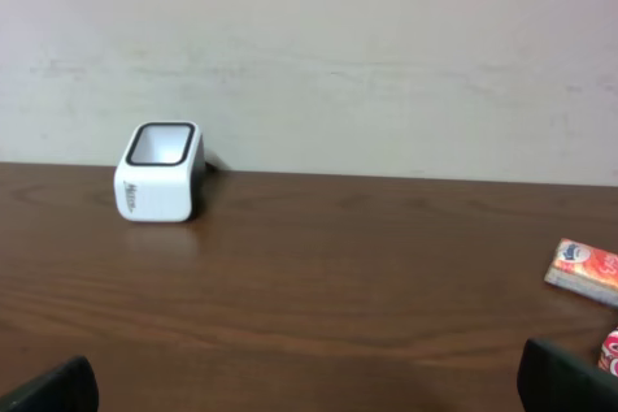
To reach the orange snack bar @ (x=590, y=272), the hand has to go right.
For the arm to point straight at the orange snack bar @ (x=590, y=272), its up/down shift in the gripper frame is 11 centimeters down.
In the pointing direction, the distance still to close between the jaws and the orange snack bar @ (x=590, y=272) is 25 centimeters.
